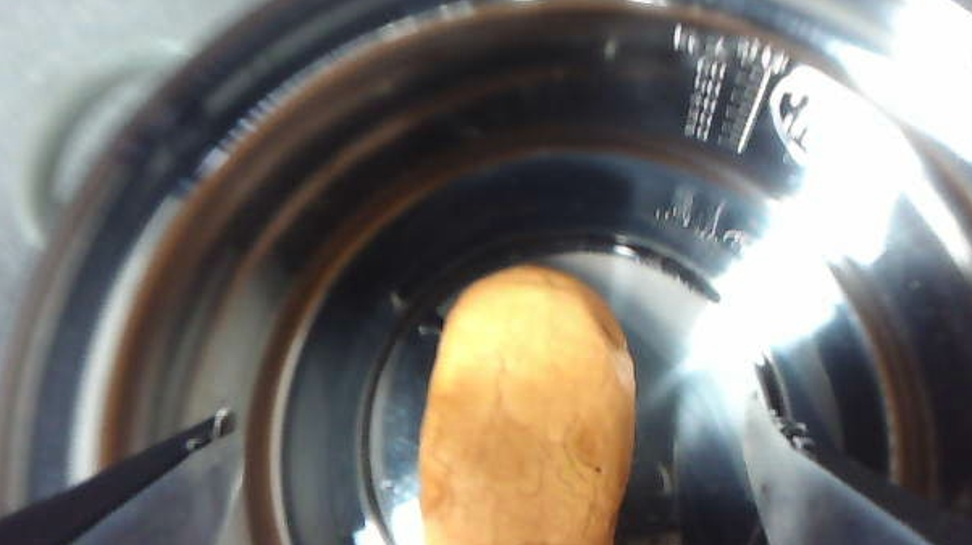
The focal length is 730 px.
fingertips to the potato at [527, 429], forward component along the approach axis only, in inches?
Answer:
Close to 1.0 in.
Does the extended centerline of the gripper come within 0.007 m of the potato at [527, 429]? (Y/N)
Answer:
N.
